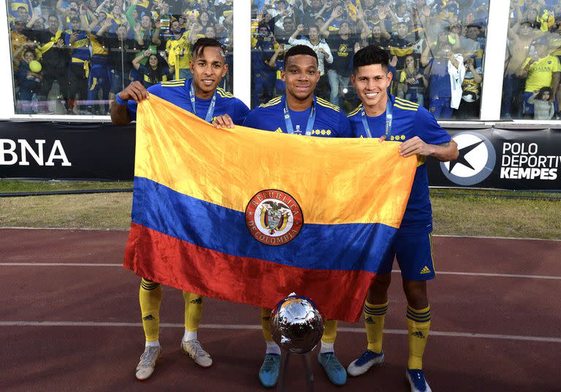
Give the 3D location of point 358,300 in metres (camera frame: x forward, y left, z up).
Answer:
(2.95, -0.45, -0.61)

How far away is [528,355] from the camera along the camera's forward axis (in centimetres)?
364

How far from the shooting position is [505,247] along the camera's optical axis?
6.50m

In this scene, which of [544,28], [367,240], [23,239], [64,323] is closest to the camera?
[367,240]

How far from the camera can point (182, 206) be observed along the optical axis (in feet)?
10.5

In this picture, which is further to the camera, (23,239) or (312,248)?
(23,239)

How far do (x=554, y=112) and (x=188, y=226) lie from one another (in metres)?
11.4

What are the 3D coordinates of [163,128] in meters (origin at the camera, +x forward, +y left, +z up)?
(3.24, 0.75, 0.44)

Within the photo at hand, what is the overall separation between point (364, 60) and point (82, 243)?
4.80 metres

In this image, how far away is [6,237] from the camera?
6.66 metres

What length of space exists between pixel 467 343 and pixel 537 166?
6.76 meters

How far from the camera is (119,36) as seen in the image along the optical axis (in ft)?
40.0

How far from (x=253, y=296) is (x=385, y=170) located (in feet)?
3.63

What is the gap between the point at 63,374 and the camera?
3.29m

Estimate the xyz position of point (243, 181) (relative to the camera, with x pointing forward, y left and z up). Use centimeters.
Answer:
(311, 23, 9)

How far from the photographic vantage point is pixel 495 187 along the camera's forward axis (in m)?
9.62

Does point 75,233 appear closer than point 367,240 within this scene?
No

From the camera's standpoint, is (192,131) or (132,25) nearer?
(192,131)

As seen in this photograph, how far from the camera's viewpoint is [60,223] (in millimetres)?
7465

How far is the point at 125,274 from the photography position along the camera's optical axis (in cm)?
534

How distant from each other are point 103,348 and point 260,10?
9.97 meters

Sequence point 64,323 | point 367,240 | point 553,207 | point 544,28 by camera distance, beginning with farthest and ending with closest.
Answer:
point 544,28, point 553,207, point 64,323, point 367,240

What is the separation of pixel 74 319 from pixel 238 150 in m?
2.21
